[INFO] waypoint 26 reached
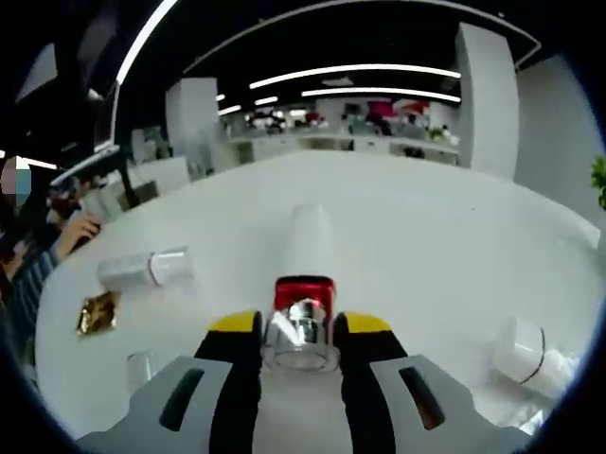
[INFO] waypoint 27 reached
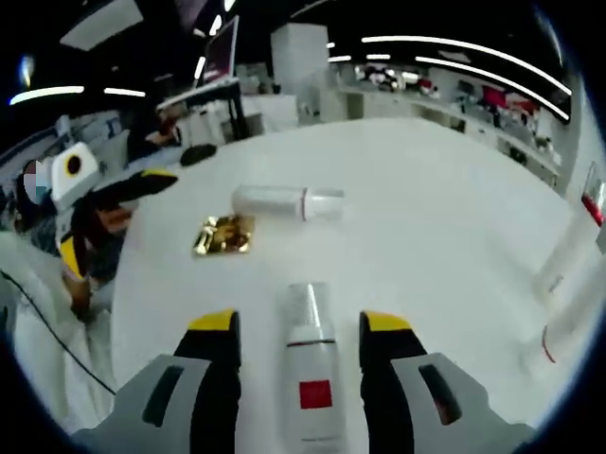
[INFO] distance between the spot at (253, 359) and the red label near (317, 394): 2.3 inches
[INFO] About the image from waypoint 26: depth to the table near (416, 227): 9.2 inches
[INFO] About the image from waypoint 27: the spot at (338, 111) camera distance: 125.2 inches
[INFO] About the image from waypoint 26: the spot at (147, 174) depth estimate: 55.7 inches
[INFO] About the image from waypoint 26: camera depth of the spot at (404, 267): 6.7 inches
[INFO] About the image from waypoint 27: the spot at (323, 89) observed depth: 121.2 inches
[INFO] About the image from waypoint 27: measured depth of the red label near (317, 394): 2.7 inches
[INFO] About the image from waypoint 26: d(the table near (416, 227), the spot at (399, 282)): 4.5 inches
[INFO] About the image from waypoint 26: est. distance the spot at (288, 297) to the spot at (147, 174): 78.8 inches
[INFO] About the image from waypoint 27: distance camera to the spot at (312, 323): 4.1 inches
